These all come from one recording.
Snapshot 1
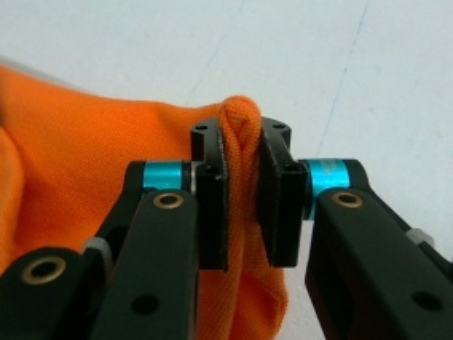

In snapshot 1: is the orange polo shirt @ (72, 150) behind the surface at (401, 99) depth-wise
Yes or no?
no
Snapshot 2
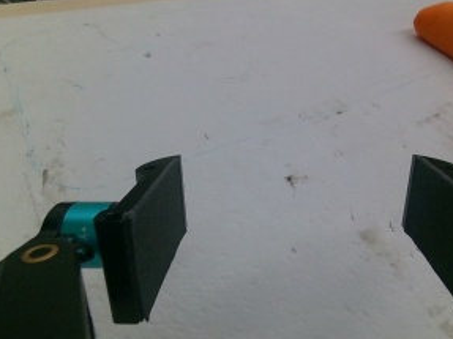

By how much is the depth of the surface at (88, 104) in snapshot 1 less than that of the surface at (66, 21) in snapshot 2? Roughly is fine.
5 inches
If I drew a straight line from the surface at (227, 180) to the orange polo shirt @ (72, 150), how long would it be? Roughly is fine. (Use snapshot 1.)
4 inches
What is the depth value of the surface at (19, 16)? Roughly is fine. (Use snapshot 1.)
9 inches
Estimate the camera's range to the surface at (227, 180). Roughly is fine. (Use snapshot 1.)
4 inches
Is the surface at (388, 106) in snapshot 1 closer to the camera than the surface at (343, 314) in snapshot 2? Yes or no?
no
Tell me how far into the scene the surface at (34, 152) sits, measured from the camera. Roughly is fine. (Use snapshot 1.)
6 inches
